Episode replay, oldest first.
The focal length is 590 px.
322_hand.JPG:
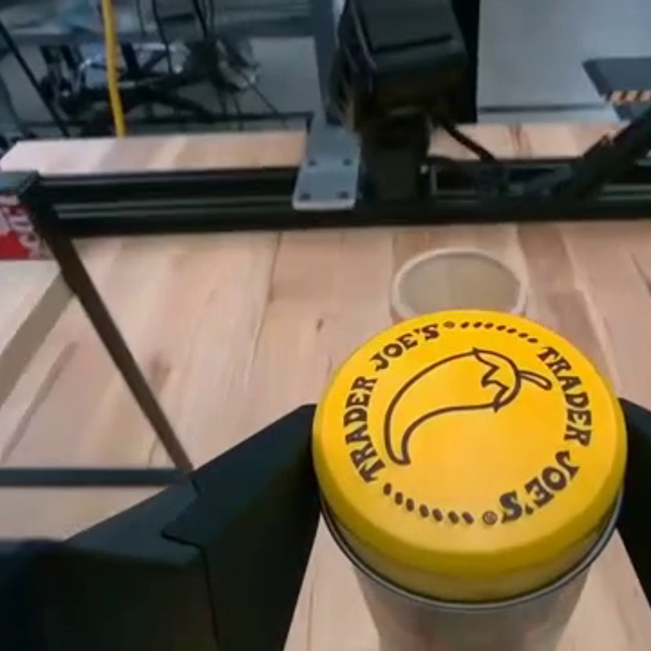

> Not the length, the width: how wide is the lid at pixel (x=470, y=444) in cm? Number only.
4.5
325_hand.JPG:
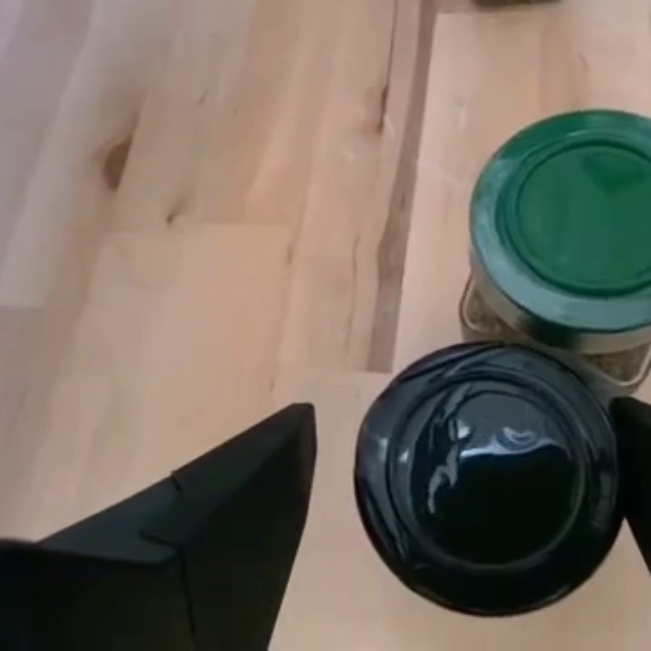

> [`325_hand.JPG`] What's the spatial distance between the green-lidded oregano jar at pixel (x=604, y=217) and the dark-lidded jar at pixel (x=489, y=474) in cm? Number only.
4.9
